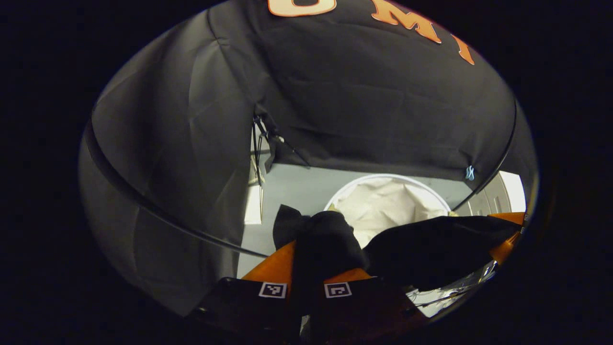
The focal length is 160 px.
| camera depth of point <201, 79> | 39.4 cm |
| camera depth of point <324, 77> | 54.1 cm |
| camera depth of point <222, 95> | 51.6 cm |
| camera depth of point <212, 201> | 57.5 cm |
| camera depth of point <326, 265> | 9.1 cm |
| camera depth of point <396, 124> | 63.6 cm |
